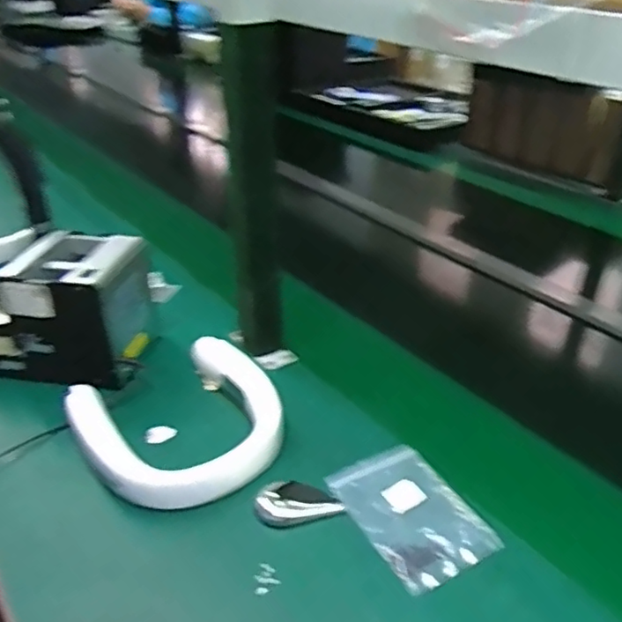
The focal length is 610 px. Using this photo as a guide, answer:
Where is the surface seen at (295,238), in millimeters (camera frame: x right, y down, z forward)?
(-55, -264, 2230)

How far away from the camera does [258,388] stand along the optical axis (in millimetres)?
667

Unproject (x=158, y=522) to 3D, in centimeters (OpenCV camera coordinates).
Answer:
(-14.8, 20.5, 59.6)

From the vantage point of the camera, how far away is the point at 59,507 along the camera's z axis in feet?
1.98

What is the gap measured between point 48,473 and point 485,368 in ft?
7.76

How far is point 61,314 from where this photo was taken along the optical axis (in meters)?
0.69

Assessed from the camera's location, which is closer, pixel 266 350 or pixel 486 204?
pixel 266 350

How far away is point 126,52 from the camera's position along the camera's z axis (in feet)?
8.40

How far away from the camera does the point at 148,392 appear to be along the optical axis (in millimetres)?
746

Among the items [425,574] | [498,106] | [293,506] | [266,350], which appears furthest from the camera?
[498,106]

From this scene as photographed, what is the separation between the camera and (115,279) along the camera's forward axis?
2.276ft

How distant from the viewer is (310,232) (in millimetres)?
2240

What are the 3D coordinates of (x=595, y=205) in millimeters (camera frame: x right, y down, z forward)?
(706, -262, 1501)

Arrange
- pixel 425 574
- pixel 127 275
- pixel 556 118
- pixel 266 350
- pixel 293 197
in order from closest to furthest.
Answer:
pixel 425 574 → pixel 127 275 → pixel 266 350 → pixel 556 118 → pixel 293 197

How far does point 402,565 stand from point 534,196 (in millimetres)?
1202

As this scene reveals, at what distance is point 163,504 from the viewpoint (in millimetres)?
592

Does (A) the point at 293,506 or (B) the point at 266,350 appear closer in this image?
(A) the point at 293,506

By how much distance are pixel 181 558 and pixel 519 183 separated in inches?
49.60

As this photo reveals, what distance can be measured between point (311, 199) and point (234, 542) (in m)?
1.65

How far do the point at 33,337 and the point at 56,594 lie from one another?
29.3 cm

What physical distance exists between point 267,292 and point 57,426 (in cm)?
28.8

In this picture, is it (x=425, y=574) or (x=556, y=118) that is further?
(x=556, y=118)

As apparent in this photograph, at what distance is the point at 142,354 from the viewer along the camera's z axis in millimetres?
784
